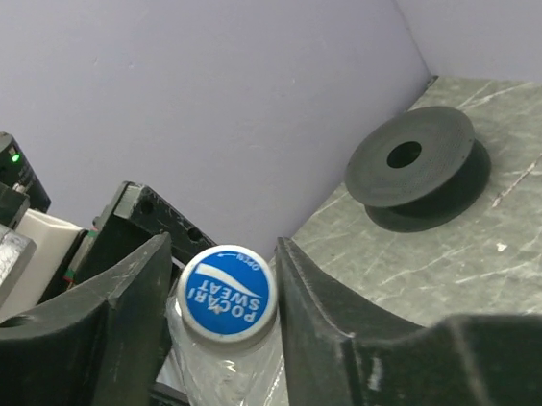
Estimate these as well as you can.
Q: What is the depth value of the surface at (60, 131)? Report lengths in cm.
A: 59.9 centimetres
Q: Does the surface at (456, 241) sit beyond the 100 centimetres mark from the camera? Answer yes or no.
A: No
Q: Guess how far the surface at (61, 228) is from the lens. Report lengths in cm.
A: 20.9 centimetres
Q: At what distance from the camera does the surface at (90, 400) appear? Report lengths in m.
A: 0.073 metres
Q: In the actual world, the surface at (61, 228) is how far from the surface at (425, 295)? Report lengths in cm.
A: 47.4 centimetres
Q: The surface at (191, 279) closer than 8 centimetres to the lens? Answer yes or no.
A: No
